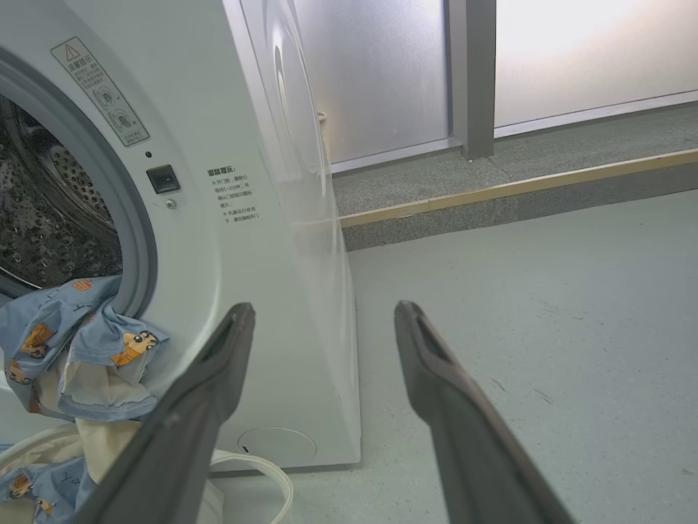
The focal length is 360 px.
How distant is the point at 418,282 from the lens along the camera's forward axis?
90.5 centimetres

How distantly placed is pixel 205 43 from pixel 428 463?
57.5cm

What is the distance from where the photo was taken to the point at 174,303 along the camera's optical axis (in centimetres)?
36.6

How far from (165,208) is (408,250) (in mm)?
797

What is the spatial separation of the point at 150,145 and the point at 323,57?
97.0 centimetres

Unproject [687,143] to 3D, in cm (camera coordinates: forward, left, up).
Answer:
(98.3, -91.5, 32.0)

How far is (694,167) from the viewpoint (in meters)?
0.959

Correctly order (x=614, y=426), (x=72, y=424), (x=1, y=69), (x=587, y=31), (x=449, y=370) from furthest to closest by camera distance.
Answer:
(x=587, y=31), (x=614, y=426), (x=72, y=424), (x=1, y=69), (x=449, y=370)

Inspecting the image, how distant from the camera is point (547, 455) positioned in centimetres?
52.1

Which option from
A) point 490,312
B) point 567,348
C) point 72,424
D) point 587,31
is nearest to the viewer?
point 72,424

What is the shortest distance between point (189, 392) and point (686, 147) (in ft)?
4.369

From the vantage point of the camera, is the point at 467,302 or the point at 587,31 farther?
the point at 587,31

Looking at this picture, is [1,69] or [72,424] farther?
[72,424]

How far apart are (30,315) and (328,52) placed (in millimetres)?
1037

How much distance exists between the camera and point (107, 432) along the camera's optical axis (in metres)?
0.373

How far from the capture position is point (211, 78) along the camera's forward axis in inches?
9.26

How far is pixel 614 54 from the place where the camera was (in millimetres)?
1103

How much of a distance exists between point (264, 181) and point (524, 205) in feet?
3.060

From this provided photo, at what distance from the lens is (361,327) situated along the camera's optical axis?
2.617 feet

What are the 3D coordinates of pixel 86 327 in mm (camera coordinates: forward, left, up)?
(346, 271, -68)

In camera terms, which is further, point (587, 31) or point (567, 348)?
point (587, 31)

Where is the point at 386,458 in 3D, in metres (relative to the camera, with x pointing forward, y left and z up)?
(0.547, -0.056, -0.298)

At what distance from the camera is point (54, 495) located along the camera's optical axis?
1.258 feet
